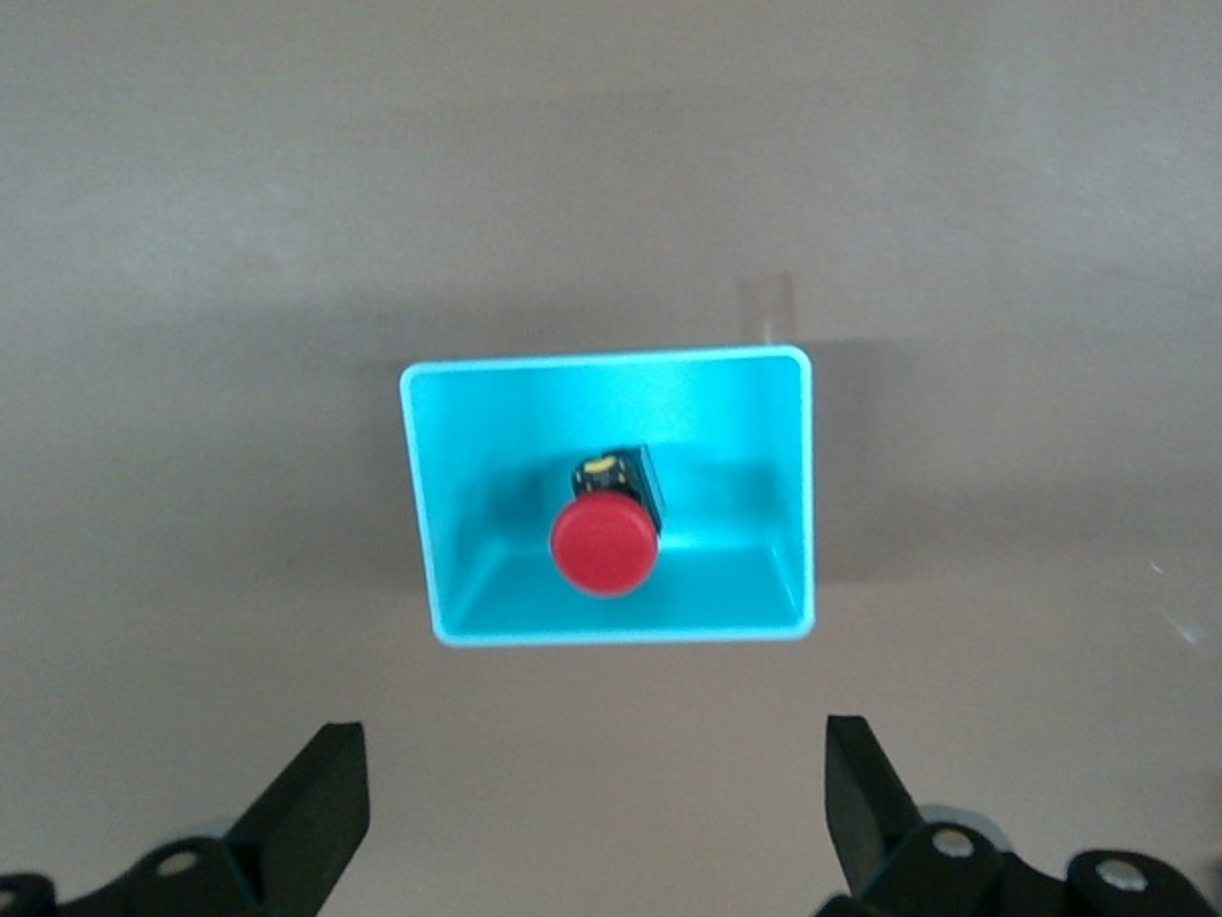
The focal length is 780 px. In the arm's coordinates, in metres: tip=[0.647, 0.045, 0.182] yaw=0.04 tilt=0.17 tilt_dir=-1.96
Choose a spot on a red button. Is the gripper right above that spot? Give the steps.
Red button: at (605, 549)
Going straight down, the gripper lands at: (643, 541)
Error right in the picture ~ -0.013 m
Error up in the picture ~ -0.003 m
Picture right, in the arm's axes = (cos(yaw), sin(yaw)) = (cos(0.04), sin(0.04)) = (0.999, 0.040)
Picture up, in the arm's axes = (-sin(yaw), cos(yaw)) = (-0.040, 0.999)
Move = error right * picture right + error up * picture up = -0.013 * (0.999, 0.040) + (-0.003) * (-0.040, 0.999) = (-0.013, -0.004) m
Goal = tip + move = (0.647, 0.045) + (-0.013, -0.004) = (0.634, 0.041) m
Distance to move = sqrt((-0.013)**2 + (-0.004)**2) = 0.014 m
Lined up (within 0.02 m)? 0.014 < 0.02, so yes
